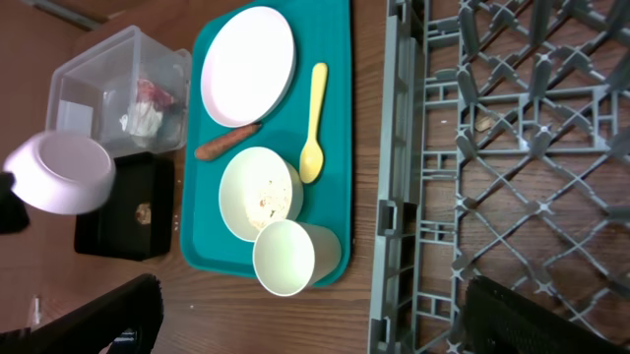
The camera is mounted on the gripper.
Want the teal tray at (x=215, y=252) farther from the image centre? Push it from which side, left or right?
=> right
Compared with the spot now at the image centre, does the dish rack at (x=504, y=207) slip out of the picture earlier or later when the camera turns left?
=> earlier
